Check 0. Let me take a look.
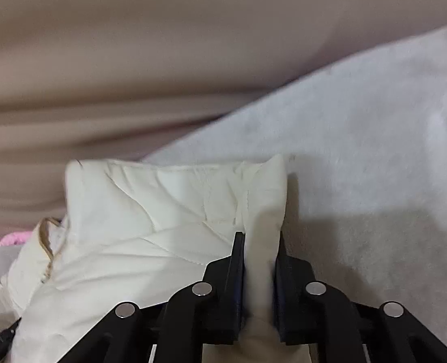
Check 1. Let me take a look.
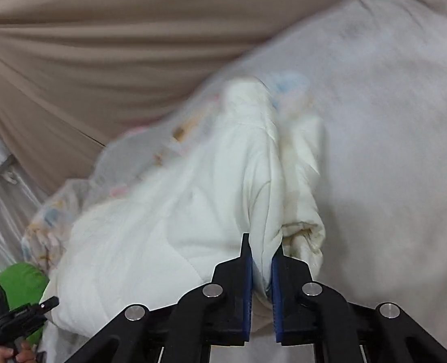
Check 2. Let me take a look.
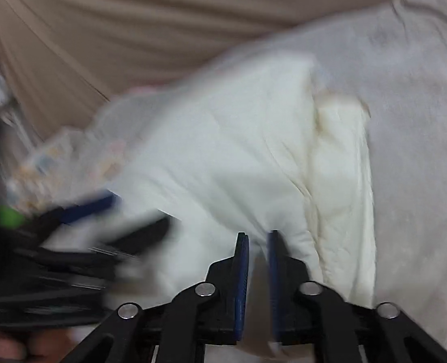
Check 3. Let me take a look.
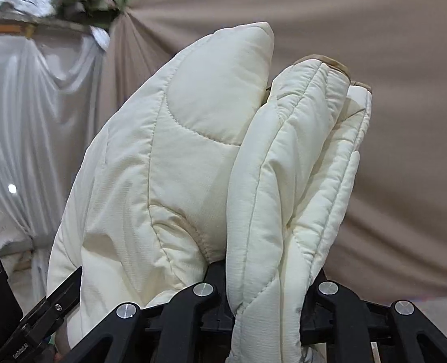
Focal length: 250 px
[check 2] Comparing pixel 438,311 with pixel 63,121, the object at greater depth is pixel 63,121.
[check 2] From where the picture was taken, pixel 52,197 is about 74.8 cm away.
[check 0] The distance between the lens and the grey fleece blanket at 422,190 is 8.7 cm.
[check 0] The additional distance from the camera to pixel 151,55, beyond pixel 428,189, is 9.4 cm.
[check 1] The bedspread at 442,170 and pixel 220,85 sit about 55.1 cm from each other.
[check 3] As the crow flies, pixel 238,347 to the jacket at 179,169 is 7.4 cm.
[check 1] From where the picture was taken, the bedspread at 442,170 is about 16.6 cm away.
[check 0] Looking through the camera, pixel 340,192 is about 11.6 cm away.
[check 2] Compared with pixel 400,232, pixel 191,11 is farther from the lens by 34.3 cm.
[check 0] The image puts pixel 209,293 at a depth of 7.8 cm.
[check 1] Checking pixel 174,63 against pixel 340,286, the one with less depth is pixel 340,286.
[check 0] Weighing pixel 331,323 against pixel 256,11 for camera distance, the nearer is pixel 331,323.
